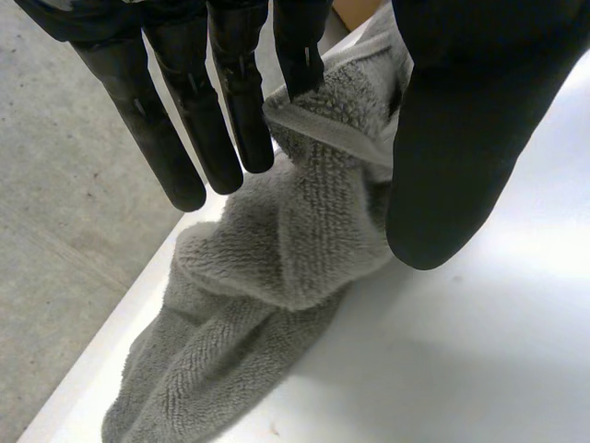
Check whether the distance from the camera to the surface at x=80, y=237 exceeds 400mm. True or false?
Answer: true
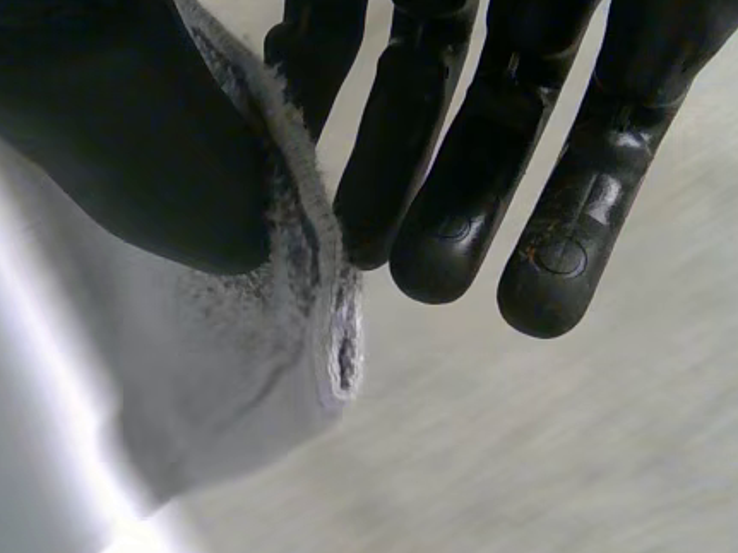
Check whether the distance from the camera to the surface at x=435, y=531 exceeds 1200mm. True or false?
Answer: false
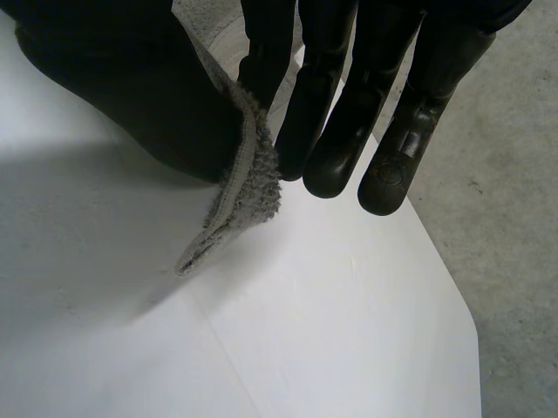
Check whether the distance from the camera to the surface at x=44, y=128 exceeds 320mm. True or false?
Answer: false
